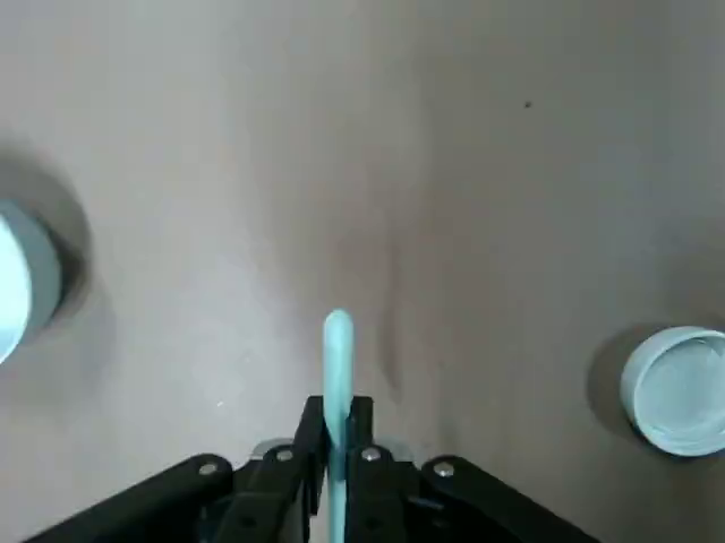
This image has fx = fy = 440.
Which one is closer up, the surface at (573, 29) or the surface at (641, 459)?
the surface at (573, 29)
Which one is closer up, the green IKEA spoon seen at (335, 360) or the surface at (692, 279)?
the green IKEA spoon seen at (335, 360)
Which one is closer up, the surface at (224, 70) or the surface at (398, 519)?
the surface at (398, 519)
